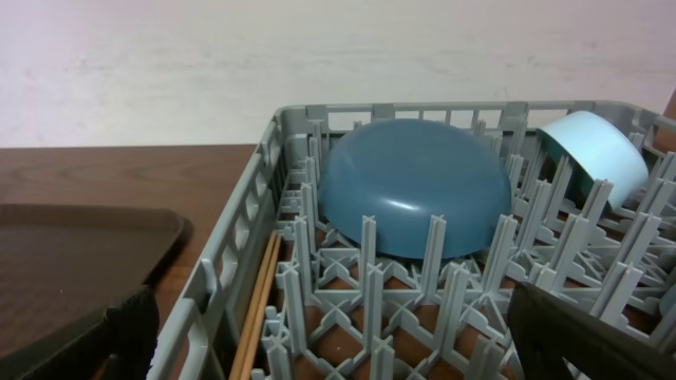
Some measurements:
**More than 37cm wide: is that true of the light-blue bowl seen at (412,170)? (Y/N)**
N

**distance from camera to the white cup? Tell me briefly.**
The depth at the white cup is 33.9cm.

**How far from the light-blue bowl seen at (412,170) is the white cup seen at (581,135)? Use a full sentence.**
Measured point to point, the white cup seen at (581,135) and the light-blue bowl seen at (412,170) are 18.1cm apart.

